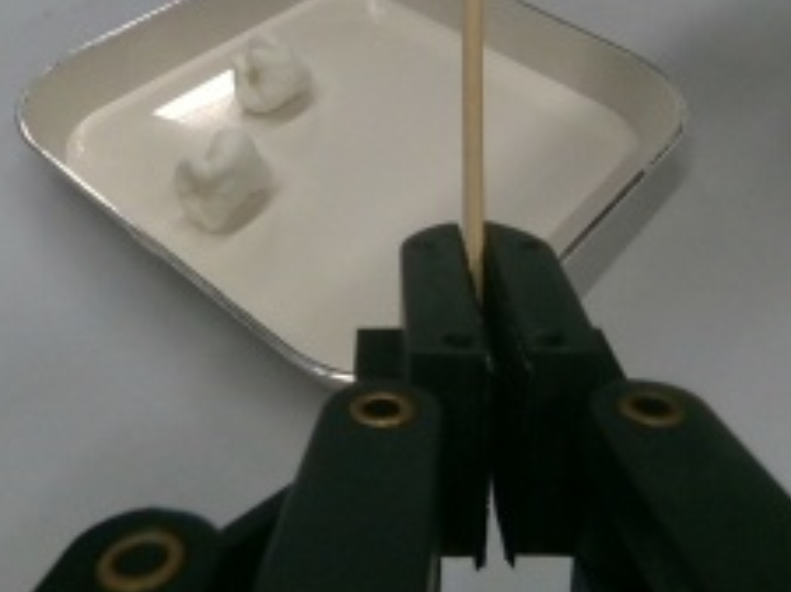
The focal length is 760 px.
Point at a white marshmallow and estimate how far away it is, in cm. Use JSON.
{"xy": [222, 183], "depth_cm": 19.2}
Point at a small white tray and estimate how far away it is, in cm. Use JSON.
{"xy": [127, 106], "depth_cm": 23.4}
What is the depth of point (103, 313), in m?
0.184
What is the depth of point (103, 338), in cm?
17.9
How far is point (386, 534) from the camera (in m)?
0.053
